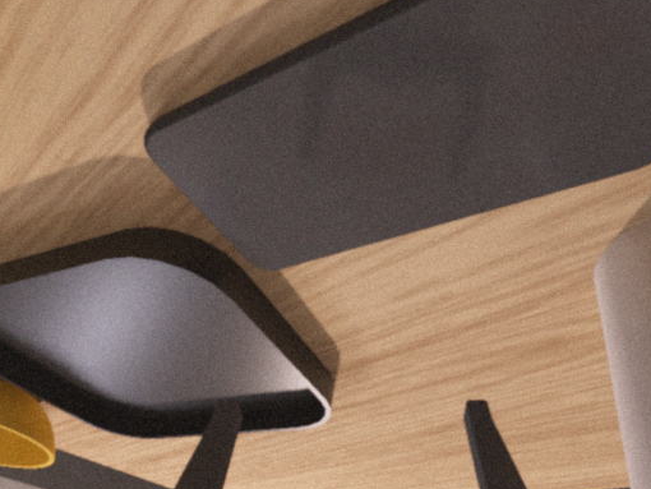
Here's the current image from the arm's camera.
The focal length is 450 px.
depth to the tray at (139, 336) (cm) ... 25.1
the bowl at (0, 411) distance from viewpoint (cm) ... 29.7
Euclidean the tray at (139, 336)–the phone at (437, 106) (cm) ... 20.2
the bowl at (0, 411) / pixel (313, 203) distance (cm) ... 27.2
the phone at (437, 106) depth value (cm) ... 12.4
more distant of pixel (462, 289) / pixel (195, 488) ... pixel (462, 289)
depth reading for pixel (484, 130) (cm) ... 12.7
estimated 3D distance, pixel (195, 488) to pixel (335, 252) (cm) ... 9.1
